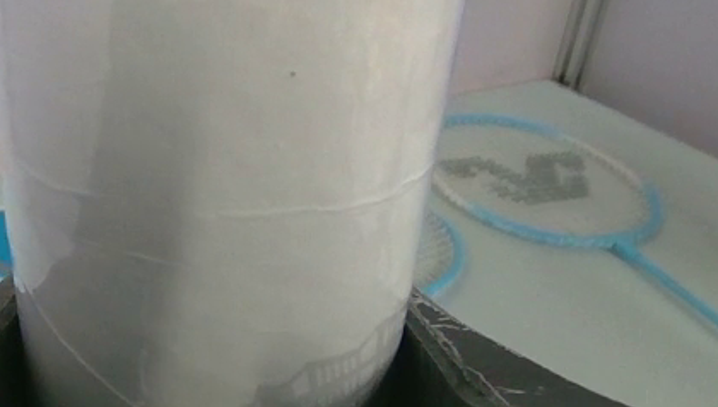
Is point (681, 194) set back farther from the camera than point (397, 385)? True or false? true
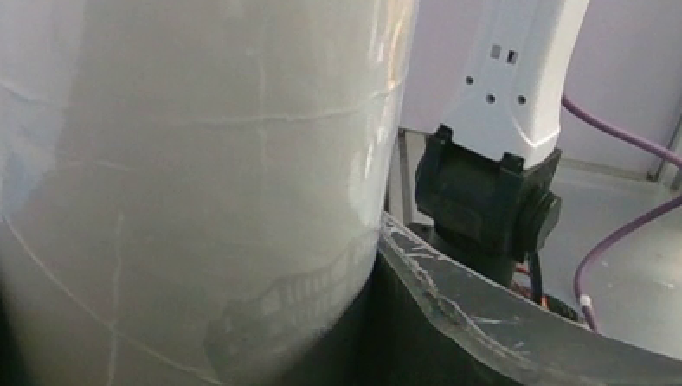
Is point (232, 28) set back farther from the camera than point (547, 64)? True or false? false
